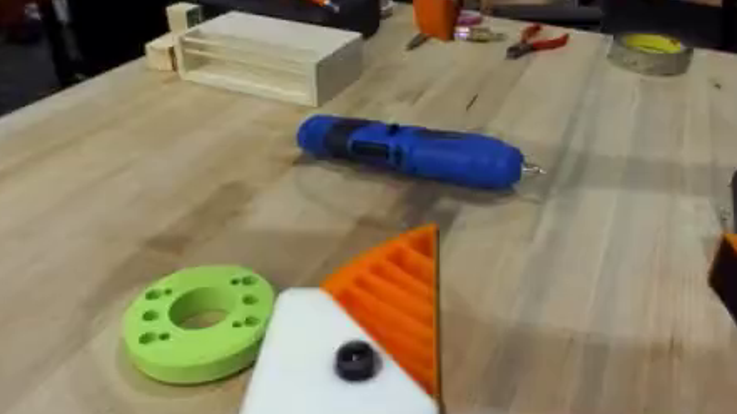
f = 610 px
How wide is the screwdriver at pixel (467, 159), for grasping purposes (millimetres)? My estimate is 42 millimetres.
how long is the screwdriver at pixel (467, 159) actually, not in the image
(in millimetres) My estimate is 227 millimetres.
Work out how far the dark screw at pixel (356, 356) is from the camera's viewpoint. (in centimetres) Roughly 13.1 centimetres.
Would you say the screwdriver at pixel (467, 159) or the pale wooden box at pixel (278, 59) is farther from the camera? My answer is the pale wooden box.
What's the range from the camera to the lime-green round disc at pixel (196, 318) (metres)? 0.385 metres.
